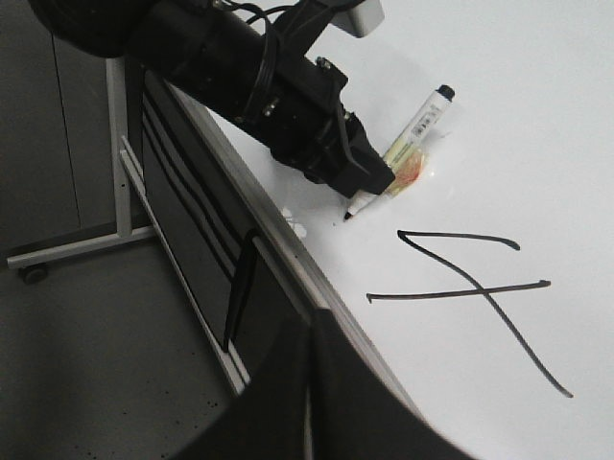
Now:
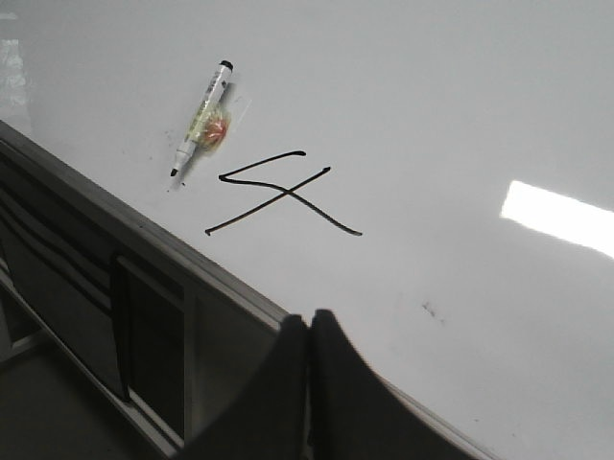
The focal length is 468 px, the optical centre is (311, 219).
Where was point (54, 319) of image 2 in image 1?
[175, 245]
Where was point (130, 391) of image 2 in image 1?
[230, 343]
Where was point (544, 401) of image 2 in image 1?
out of view
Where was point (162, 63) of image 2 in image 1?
[362, 52]
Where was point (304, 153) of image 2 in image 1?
[518, 247]
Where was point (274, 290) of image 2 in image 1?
[435, 413]
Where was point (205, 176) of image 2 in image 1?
[381, 223]
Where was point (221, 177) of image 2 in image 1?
[400, 233]
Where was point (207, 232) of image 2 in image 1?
[369, 297]
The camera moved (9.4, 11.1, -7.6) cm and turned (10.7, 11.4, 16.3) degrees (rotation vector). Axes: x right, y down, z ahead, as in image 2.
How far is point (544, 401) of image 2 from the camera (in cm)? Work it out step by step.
Same point in image 1: out of view, so can't triangulate
Estimated depth ≈ 28.8 cm
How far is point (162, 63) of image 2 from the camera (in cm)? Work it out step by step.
Same point in image 1: (362, 52)
Lens distortion: small
Corrected for the turn = (362, 52) rotated by (-10.7, -11.4, -16.3) degrees = (234, 150)
Disparity in y = 150 - 63 = 87 px
Pixels from centre = 150 - 219 = -69 px
Depth = (focal length · move down - pixels from centre · move ahead) / disparity = (468 · 11.1 - (-69) · (-7.6)) / 87 = (5194.8 - 524.4) / 87 = 4670.4 / 87 = 53.7 cm
